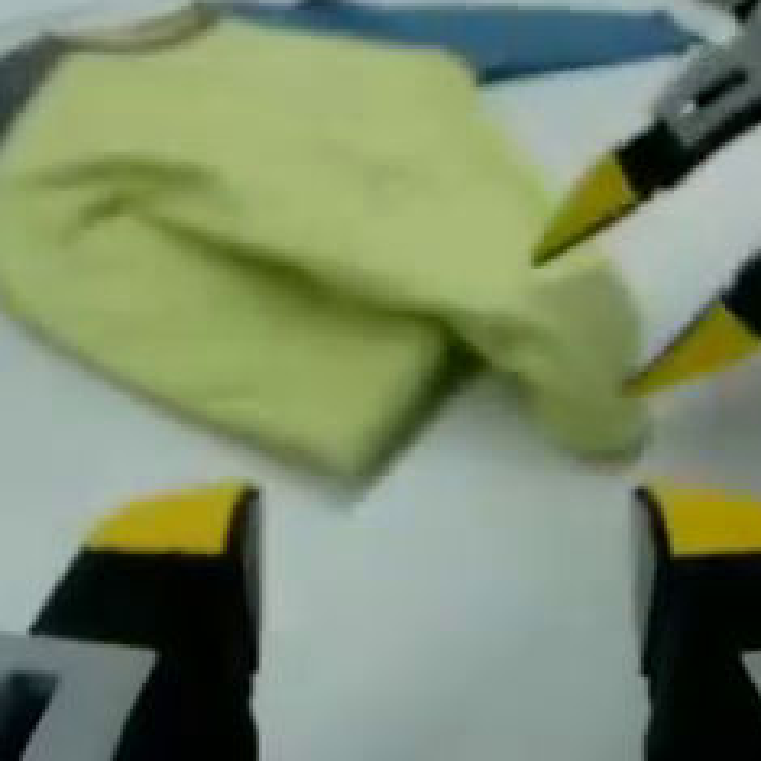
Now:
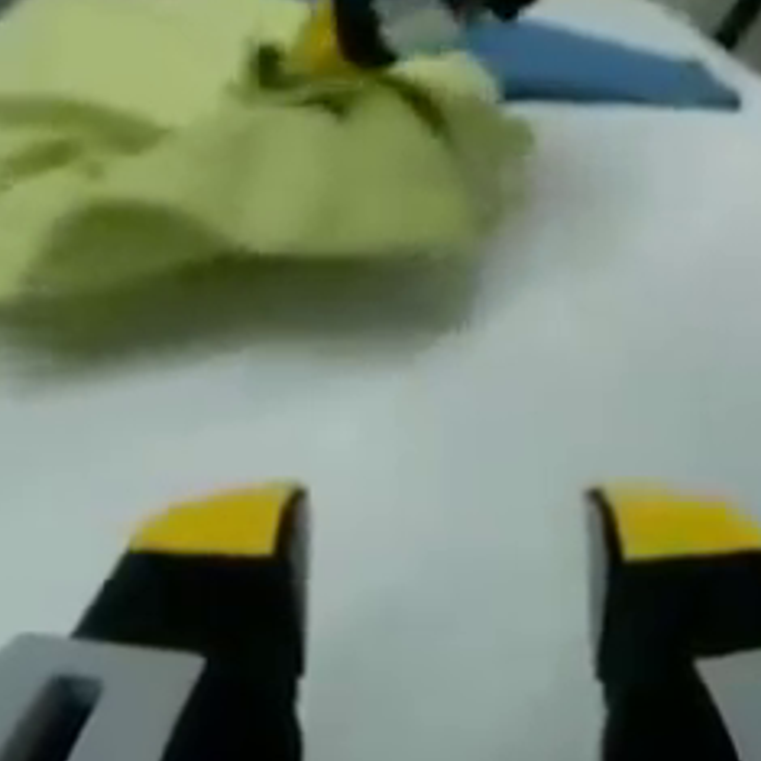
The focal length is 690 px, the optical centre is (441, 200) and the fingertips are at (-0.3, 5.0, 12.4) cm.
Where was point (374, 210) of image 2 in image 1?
[397, 211]
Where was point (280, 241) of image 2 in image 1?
[314, 246]
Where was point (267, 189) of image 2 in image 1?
[301, 207]
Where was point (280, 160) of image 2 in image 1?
[306, 179]
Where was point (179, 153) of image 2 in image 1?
[219, 187]
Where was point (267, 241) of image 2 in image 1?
[303, 247]
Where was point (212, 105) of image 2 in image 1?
[236, 139]
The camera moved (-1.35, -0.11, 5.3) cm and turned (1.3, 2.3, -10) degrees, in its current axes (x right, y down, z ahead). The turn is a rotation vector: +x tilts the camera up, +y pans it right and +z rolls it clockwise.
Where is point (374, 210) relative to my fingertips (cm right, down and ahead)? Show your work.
Match in image 1: (397, 211)
Lens distortion: small
With the camera's turn undone = (397, 211) rotated by (-1.3, -2.3, 10) degrees = (367, 216)
Shift in x = 367 − 374 = -7 px, too small to triangulate
Depth by eye ≈ 23.0 cm
Right of the camera = (x − centre x) × depth ÷ focal length = (374 − 441) × 23.0 ÷ 690 = -2.2 cm
Down from the camera = (y − centre y) × depth ÷ focal length = (210 − 200) × 23.0 ÷ 690 = 0.3 cm
Offset = (right, down, depth) − fingertips = (-2.2, 0.3, 23.0) − (-0.3, 5.0, 12.4) = (-1.9, -4.7, 10.6) cm
Between the fingers? no
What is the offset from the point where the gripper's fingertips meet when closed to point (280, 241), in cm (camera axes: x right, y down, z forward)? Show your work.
Match in image 1: (314, 246)
Lens distortion: small
With the camera's turn undone = (314, 246) rotated by (-1.3, -2.3, 10) degrees = (278, 237)
Shift in y = 237 − 241 = -4 px, too small to triangulate
Depth by eye ≈ 20.4 cm
Right of the camera = (x − centre x) × depth ÷ focal length = (280 − 441) × 20.4 ÷ 690 = -4.8 cm
Down from the camera = (y − centre y) × depth ÷ focal length = (241 − 200) × 20.4 ÷ 690 = 1.2 cm
Offset = (right, down, depth) − fingertips = (-4.8, 1.2, 20.4) − (-0.3, 5.0, 12.4) = (-4.5, -3.8, 8.0) cm
Between the fingers? no
